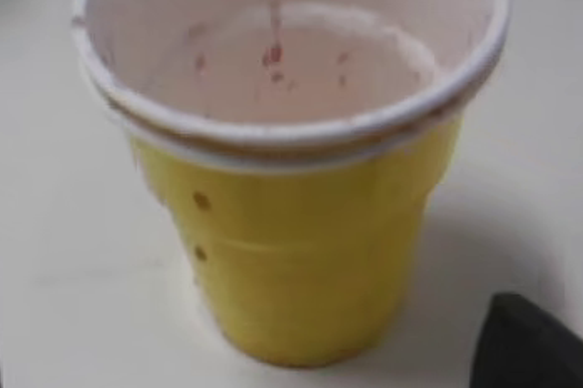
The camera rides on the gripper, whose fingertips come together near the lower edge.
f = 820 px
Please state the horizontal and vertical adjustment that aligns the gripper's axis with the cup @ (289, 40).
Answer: 0.5 in to the right / 1.3 in up
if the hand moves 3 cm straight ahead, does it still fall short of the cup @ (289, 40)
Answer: yes
